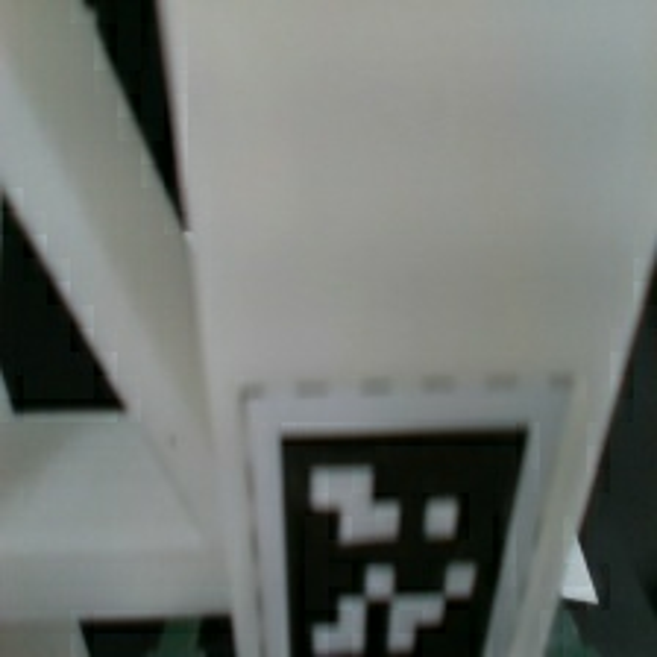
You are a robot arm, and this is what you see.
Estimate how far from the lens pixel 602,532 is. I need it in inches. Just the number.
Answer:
9.2
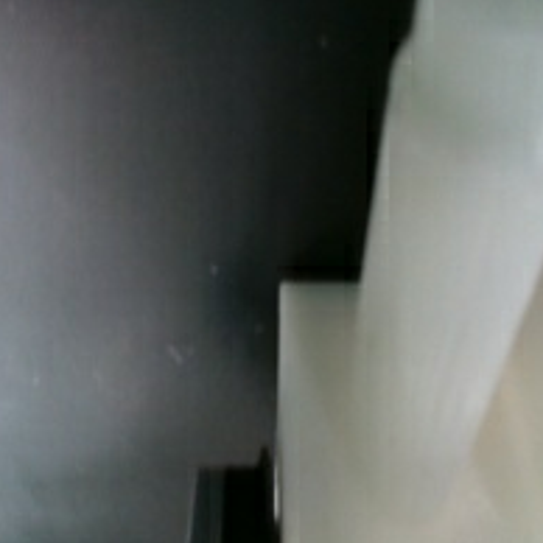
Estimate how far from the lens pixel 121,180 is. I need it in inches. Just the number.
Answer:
2.6
